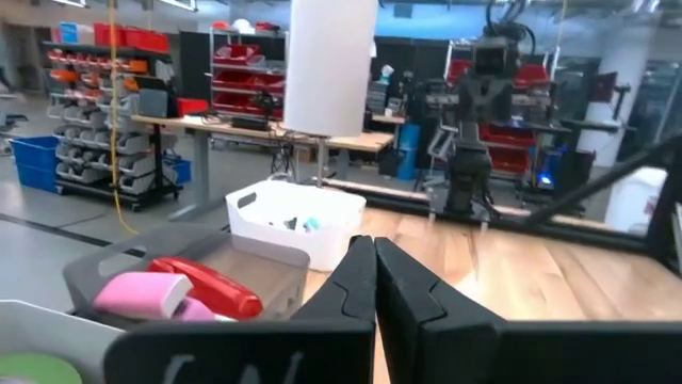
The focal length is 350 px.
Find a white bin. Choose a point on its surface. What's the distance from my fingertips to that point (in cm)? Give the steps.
Where the fingertips would meet: pixel (375, 255), depth ~ 11.0 cm
White bin: pixel (273, 202), depth ~ 62.7 cm
Ahead = object depth - fingertip depth = 62.7 - 11.0 = 51.7 cm
Right of the fingertips ~ -13.8 cm
Down from the fingertips ~ -0.7 cm
Straight-line distance = sqrt(ahead**2 + right**2 + down**2) = sqrt(51.7**2 + (-13.8)**2 + (-0.7)**2) = 53.5 cm
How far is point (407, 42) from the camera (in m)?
4.237
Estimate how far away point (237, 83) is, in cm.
499.4
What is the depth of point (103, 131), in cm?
289.5
